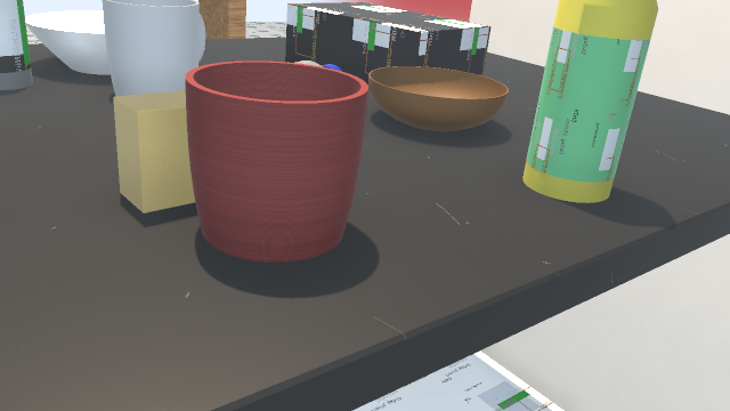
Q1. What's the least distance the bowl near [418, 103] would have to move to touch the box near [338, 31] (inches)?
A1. approx. 0.4 in

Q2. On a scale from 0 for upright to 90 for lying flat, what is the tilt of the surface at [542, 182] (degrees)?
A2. approx. 0 deg

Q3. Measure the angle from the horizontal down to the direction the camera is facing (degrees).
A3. approx. 23 deg

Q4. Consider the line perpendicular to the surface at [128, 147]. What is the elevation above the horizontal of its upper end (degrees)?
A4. approx. 0 deg

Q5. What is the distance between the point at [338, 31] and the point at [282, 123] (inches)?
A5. approx. 17.2 in

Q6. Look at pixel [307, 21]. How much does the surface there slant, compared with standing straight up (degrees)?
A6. approx. 0 deg

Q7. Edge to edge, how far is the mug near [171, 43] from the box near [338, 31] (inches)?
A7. approx. 5.4 in

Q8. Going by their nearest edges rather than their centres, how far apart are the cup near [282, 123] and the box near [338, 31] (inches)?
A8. approx. 11.3 in

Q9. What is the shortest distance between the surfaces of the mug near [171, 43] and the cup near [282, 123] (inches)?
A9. approx. 8.2 in

